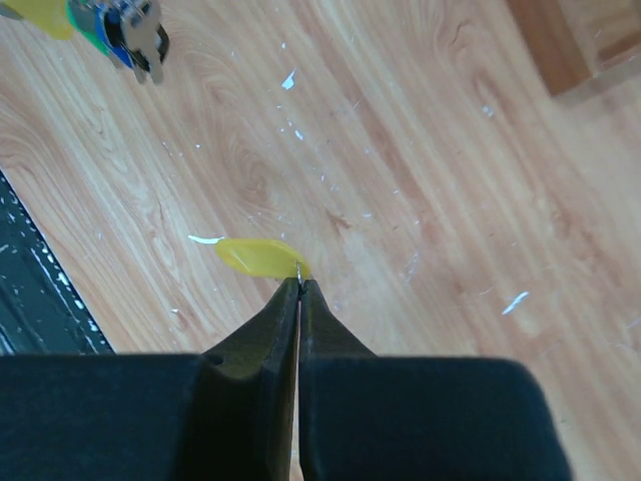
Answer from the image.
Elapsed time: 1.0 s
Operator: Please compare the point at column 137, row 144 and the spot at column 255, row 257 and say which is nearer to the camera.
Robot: The spot at column 255, row 257, by the look of it.
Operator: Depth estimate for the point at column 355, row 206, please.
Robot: 308 mm or so.
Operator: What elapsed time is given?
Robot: 1.0 s
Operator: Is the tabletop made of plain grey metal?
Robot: No, the surface has a light brown wood-grain look.
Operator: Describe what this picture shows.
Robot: A dark gripper reaches down to a small yellow object on a wood-grain surface scattered with white marks or bits, with a blue, green and yellow item at the upper left and part of a brown wooden object at the upper right.
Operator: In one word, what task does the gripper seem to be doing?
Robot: Grasping
